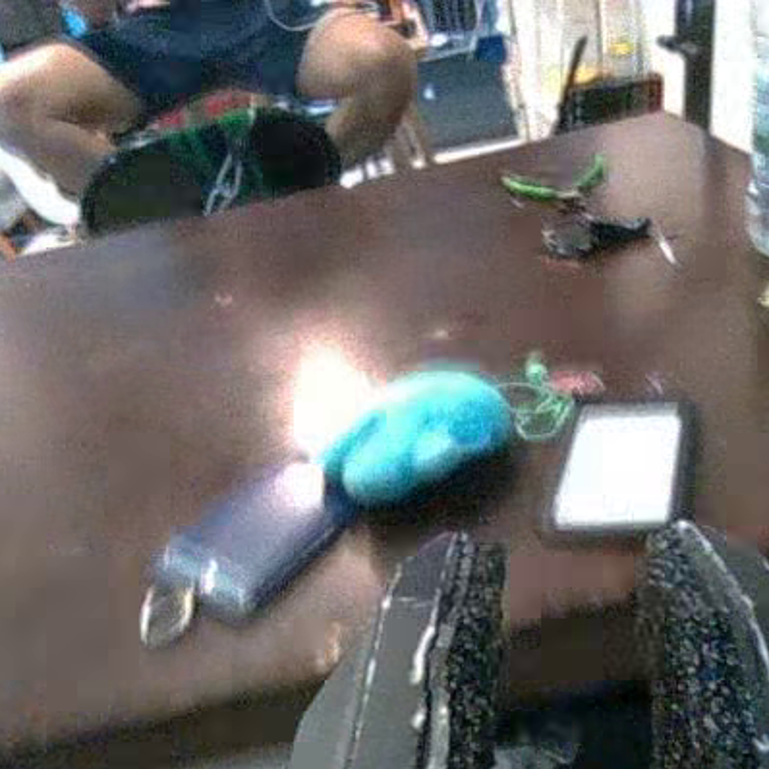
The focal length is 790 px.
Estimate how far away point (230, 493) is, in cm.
39.5
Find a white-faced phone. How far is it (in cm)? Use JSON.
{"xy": [623, 484], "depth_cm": 34.2}
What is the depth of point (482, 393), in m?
0.37
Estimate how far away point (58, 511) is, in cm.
40.8
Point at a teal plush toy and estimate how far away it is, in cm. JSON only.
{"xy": [433, 420], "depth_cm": 35.0}
